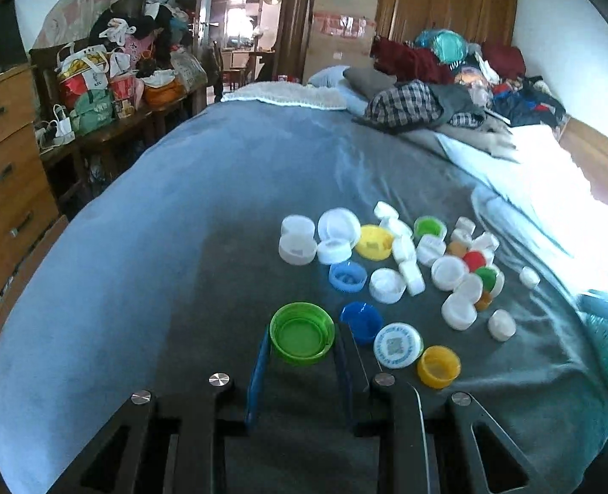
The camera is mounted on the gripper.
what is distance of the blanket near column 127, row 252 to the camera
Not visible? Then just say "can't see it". 194 mm or so.
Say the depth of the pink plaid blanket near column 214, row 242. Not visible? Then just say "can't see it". can't see it
